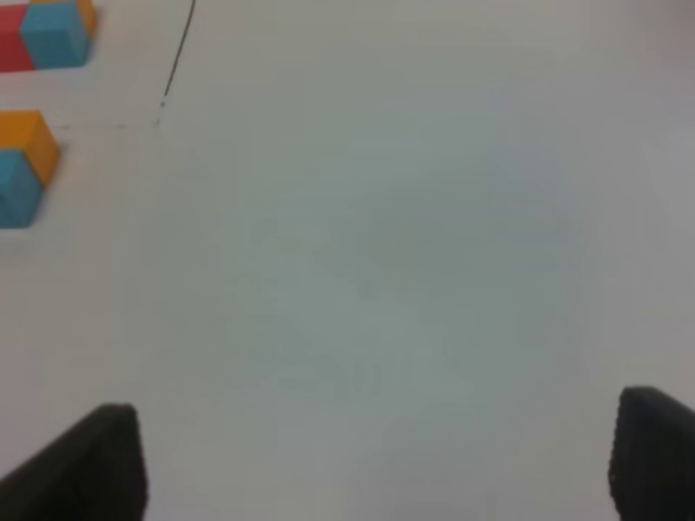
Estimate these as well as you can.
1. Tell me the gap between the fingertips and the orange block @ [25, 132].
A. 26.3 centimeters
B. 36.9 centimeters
B.
